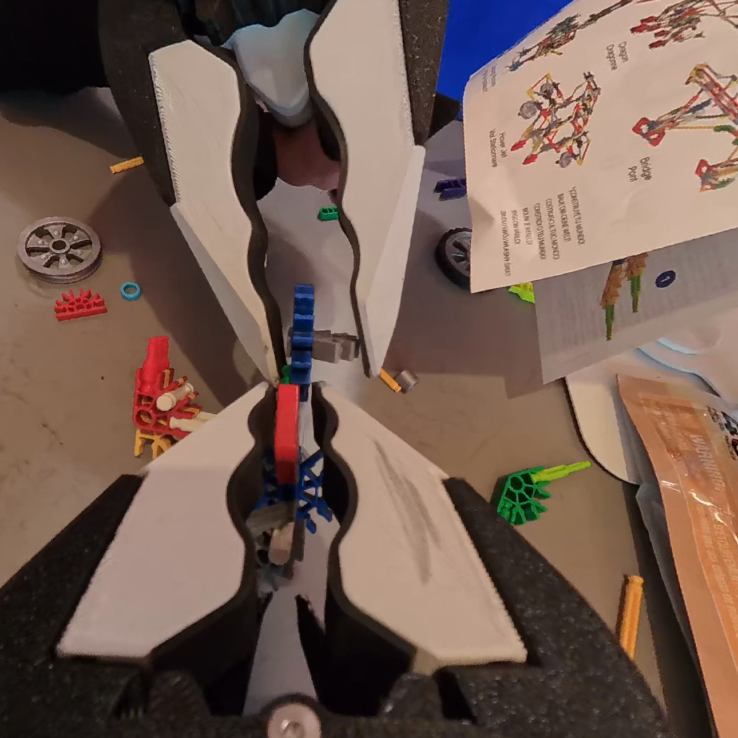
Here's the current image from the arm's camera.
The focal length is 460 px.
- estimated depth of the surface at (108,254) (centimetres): 23.4
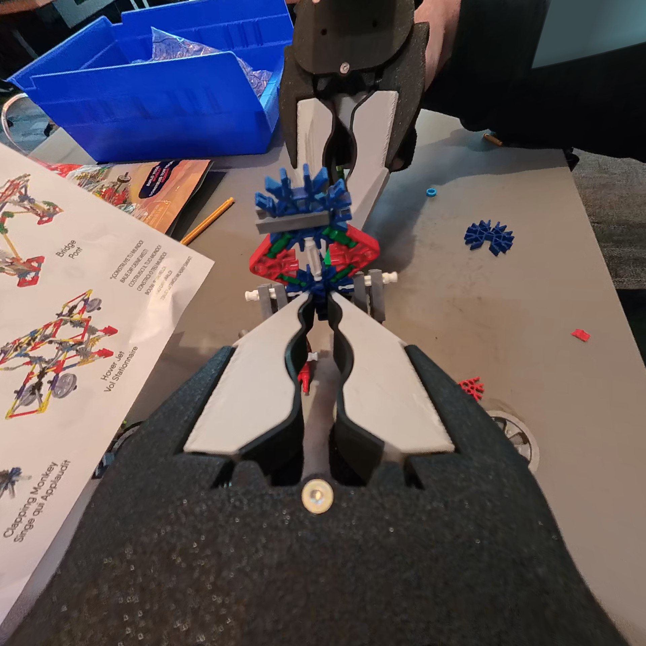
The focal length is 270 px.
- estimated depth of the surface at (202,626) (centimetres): 3.8
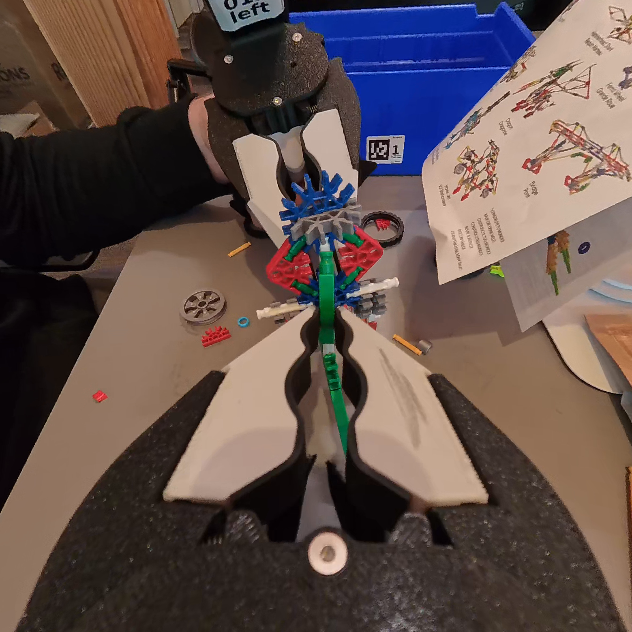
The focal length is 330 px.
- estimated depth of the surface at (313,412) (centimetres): 22.1
